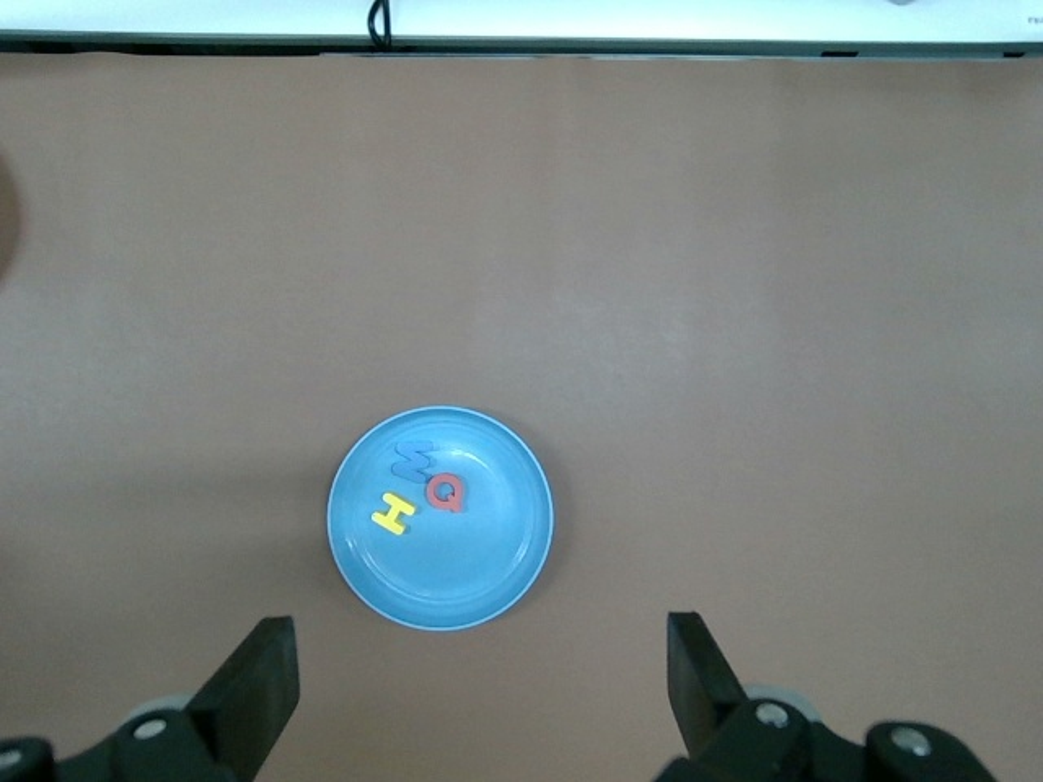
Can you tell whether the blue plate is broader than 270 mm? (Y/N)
N

